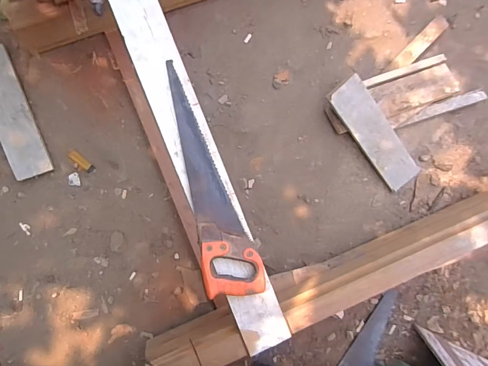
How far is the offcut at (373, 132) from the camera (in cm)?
101.8
